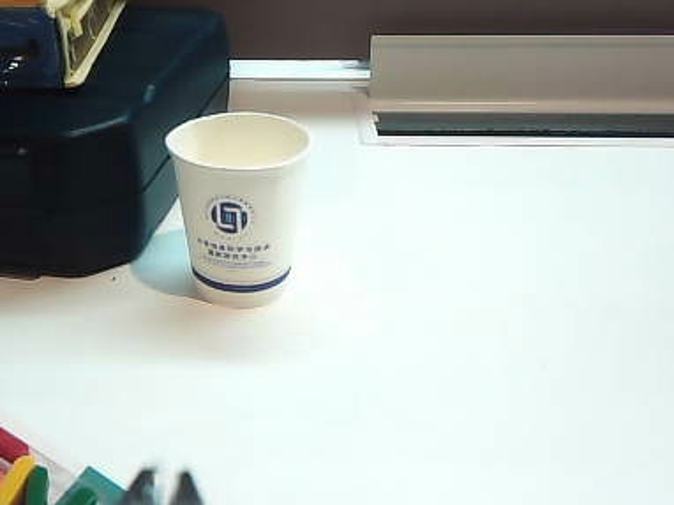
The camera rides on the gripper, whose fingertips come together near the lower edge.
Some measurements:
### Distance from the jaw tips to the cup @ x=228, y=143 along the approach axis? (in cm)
Approximately 32.6 cm.

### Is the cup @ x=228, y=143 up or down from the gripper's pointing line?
Down.

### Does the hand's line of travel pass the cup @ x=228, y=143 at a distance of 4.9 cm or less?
No

